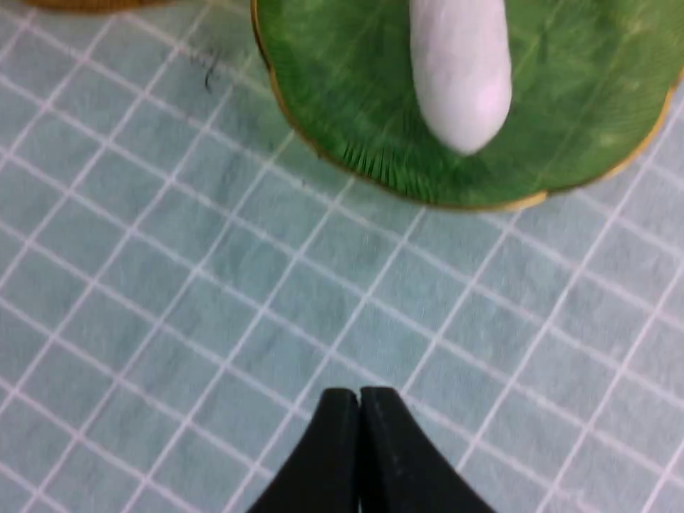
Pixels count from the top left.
Input: Range to the point at <45, 101>?
(A) 0.20 m
(B) 0.41 m
Output: (B)
Input: Could you work out the distance between the point at <85, 297> and the point at <45, 101>?
(A) 0.29 m
(B) 0.13 m
Output: (B)
Input: how far away is the point at <296, 250> from the point at <351, 269>
A rough figure will do.
Output: 0.03 m
Input: Distance of the point at <164, 144> from the lens?
(A) 0.40 m
(B) 0.84 m
Output: (A)
Input: How much distance separates the camera from the point at <30, 275>?
(A) 0.39 m
(B) 0.25 m
(C) 0.17 m
(D) 0.60 m
Output: (A)
